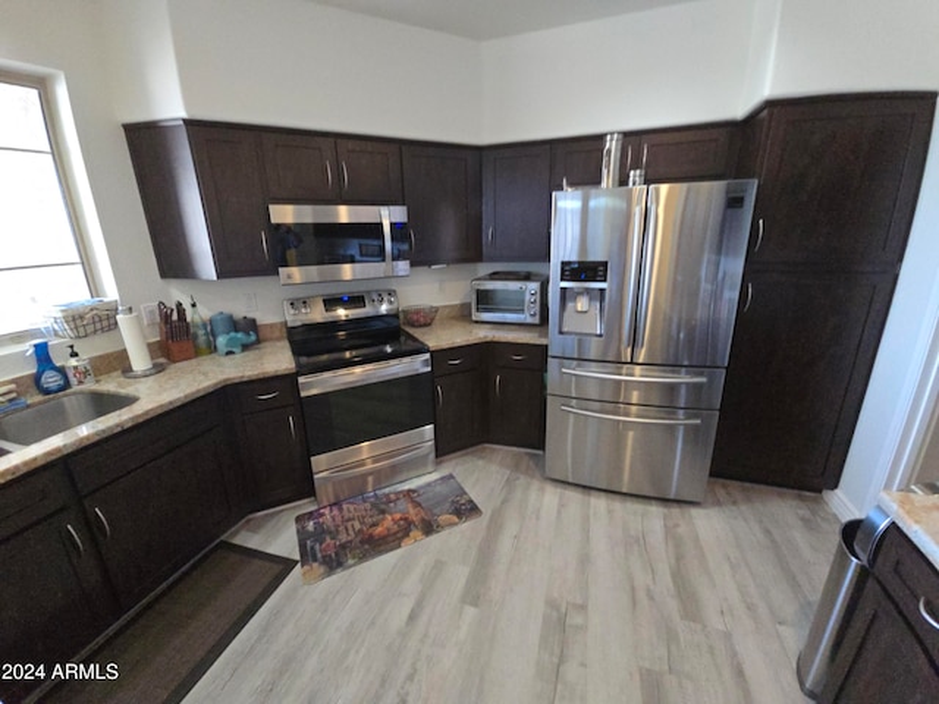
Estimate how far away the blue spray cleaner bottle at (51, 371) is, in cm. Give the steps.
Edge pixels: (37, 340), (56, 393)
True size ≈ 26.0 cm
Size in the image = √((56 - 37)² + (393 - 340)²) = 56 px
Focal length ≈ 390 px
Depth = focal length × true size / size in the image = 390 × 26.0 / 56 = 181.1 cm
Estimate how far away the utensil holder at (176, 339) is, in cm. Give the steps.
Edge pixels: (172, 322), (181, 362)
True size ≈ 22.9 cm
Size in the image = √((181 - 172)² + (362 - 322)²) = 41 px
Depth = focal length × true size / size in the image = 390 × 22.9 / 41 = 217.8 cm
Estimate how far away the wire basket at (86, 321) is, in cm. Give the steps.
Edge pixels: (46, 322), (118, 309)
True size ≈ 36.0 cm
Size in the image = √((118 - 46)² + (322 - 309)²) = 73 px
Depth = focal length × true size / size in the image = 390 × 36.0 / 73 = 192.3 cm
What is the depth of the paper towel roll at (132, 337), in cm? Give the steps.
Edge pixels: (125, 309), (143, 371)
True size ≈ 32.2 cm
Size in the image = √((143 - 125)² + (371 - 309)²) = 65 px
Depth = focal length × true size / size in the image = 390 × 32.2 / 65 = 193.2 cm
